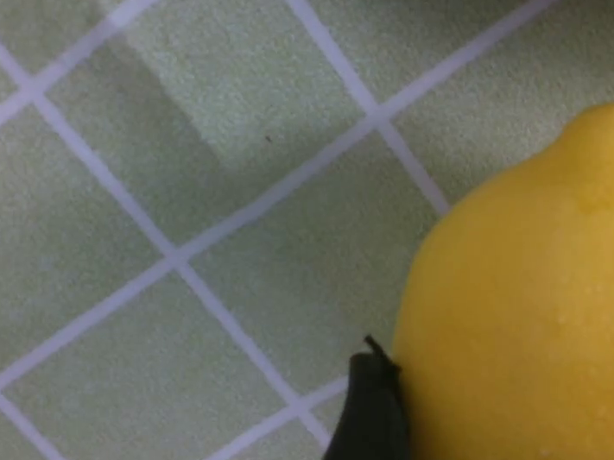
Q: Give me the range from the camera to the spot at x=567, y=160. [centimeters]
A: 10.1 centimeters.
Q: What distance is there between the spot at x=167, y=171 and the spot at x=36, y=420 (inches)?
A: Around 2.2 inches, point to point.
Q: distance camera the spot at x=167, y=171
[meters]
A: It's about 0.139 meters away.
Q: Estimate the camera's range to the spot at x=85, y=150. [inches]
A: Looks like 5.4 inches.
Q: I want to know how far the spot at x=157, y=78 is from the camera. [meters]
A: Its depth is about 0.134 meters.
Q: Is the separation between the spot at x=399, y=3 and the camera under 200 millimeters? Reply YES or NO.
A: YES
